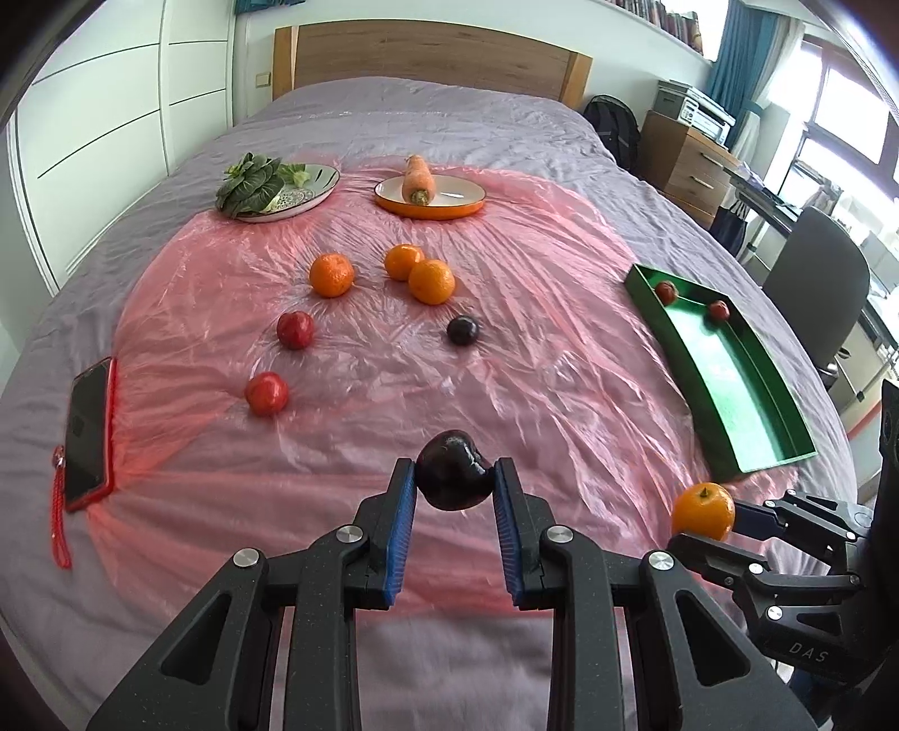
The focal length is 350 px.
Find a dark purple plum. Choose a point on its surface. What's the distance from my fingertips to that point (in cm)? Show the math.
Where the fingertips would meet: pixel (450, 470), depth ~ 13.1 cm
Dark purple plum: pixel (454, 471), depth ~ 11.1 cm
Ahead = object depth - fingertip depth = 11.1 - 13.1 = -2.0 cm
Right of the fingertips ~ 0.1 cm
Down from the fingertips ~ -0.5 cm
Distance = sqrt(ahead**2 + right**2 + down**2) = sqrt((-2.0)**2 + 0.1**2 + (-0.5)**2) = 2.1 cm
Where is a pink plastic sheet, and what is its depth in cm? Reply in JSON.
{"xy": [505, 393], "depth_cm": 26.0}
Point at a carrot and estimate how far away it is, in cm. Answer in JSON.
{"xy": [429, 194], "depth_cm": 43.1}
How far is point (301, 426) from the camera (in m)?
0.22
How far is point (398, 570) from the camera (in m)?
0.08
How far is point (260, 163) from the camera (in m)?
0.37
